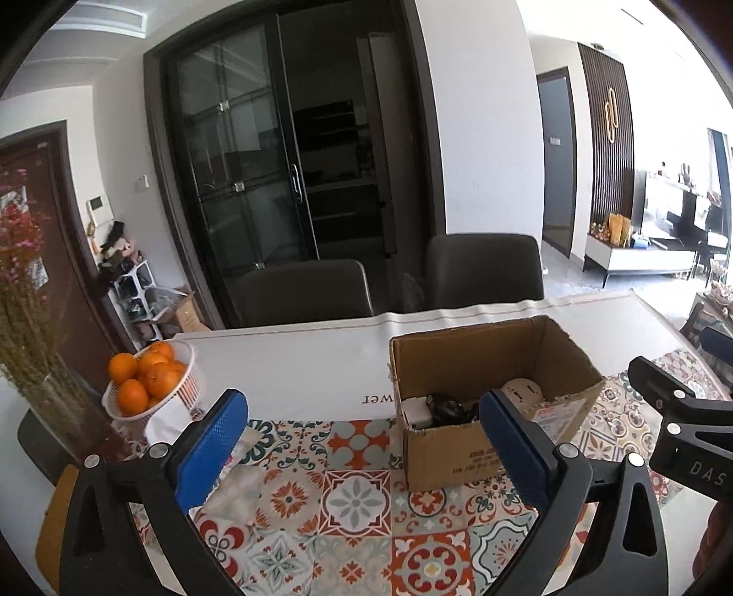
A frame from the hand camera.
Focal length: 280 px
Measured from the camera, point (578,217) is 2159 millimeters away.
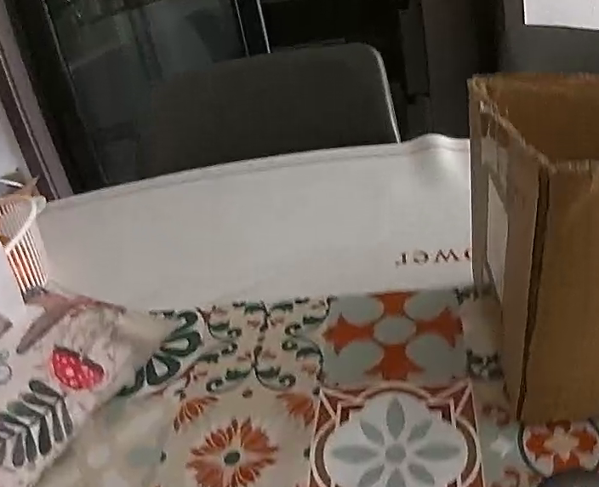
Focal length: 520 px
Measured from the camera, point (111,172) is 1814 millimeters away.
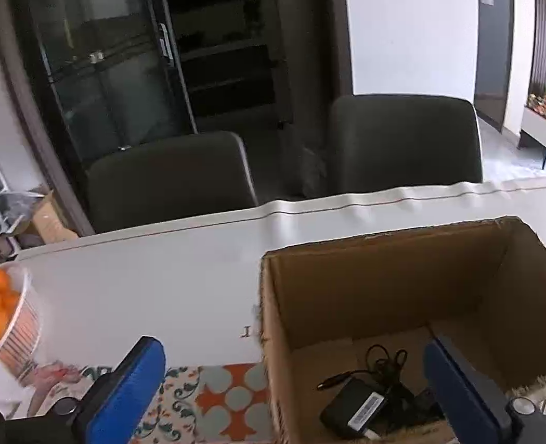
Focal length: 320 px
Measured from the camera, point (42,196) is 1411 millimeters away.
